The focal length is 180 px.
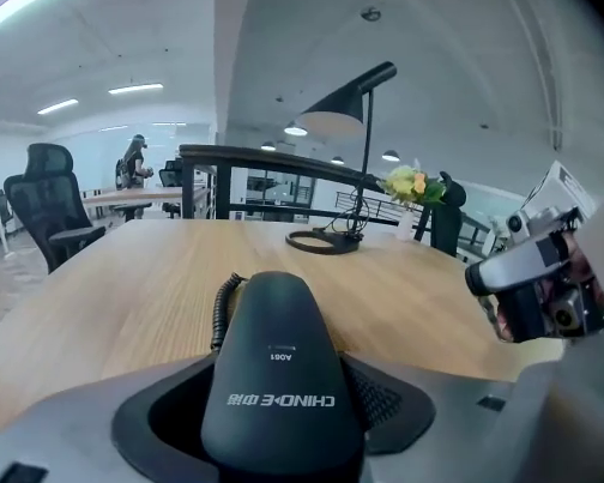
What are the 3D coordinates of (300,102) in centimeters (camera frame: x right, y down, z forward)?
(5.3, -331.3, 385.8)

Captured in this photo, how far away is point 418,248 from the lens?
673mm

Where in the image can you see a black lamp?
[349,98]

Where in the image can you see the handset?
(273, 368)

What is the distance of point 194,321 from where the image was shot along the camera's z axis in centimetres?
14.2

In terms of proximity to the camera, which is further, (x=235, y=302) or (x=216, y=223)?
(x=216, y=223)

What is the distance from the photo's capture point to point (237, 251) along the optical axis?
1.070ft

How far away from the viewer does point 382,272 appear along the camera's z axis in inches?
13.88

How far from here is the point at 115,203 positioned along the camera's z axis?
0.957 metres

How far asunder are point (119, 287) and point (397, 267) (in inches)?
20.10

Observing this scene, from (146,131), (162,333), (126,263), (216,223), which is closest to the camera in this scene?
(162,333)

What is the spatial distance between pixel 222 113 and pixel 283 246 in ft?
12.289

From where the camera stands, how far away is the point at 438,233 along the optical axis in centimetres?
94.8

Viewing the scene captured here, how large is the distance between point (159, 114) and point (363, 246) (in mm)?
5634

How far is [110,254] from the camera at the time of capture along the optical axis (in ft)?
0.709

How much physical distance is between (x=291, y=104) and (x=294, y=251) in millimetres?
4897

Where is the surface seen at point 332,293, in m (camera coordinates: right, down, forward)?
(0.043, 0.070, 0.244)

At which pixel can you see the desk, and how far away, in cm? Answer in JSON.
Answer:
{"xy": [127, 296], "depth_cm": 14.4}

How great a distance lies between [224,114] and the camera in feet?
9.647

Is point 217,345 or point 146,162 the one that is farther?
point 146,162
